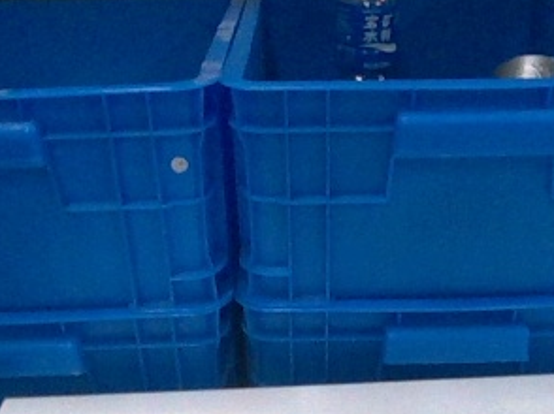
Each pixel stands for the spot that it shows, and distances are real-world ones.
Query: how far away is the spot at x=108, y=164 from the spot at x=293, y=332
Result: Around 17.3 cm.
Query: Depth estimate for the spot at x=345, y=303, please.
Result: About 53.1 cm from the camera.
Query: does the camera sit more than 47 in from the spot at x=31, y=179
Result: nope
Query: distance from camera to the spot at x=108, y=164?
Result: Roughly 48.3 cm from the viewpoint.
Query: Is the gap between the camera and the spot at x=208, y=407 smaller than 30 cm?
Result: nope
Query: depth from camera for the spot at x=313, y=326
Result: Depth: 53.9 cm.
